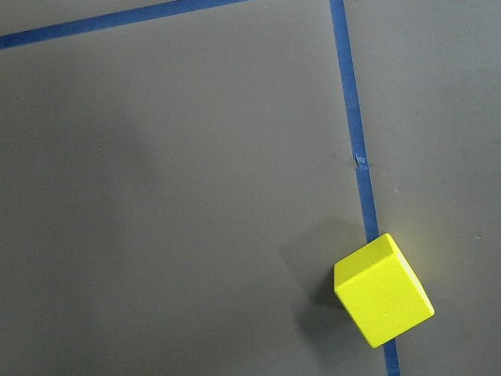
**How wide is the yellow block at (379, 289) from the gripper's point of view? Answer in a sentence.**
Width-wise, the yellow block at (379, 289) comes in at 4.9 cm.

